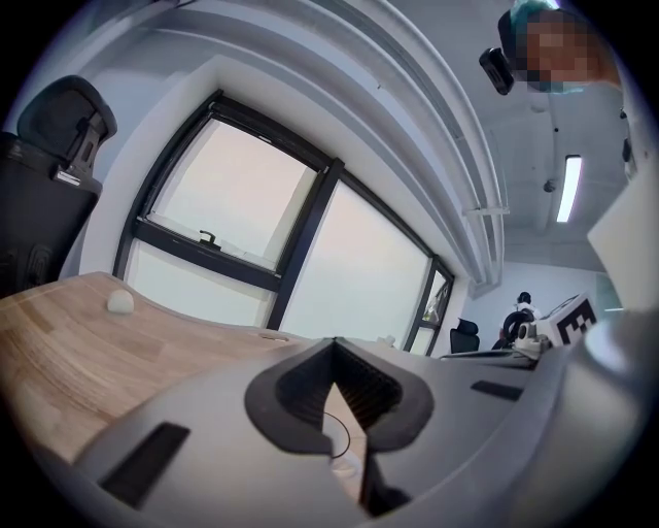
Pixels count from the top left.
Q1. Give me the depth of the spot at (418, 218).
A1. Approx. 118.4 centimeters

Q2. Can you tell how much farther the camera is from the spot at (287, 219) than from the spot at (222, 286)?
A2. Approx. 16.6 centimeters

Q3. Which is nearer to us in this shot, the spot at (328, 233) or the spot at (331, 405)?
A3. The spot at (331, 405)

Q4. Quick one: depth of the spot at (296, 204)?
A4. Approx. 88.2 centimeters

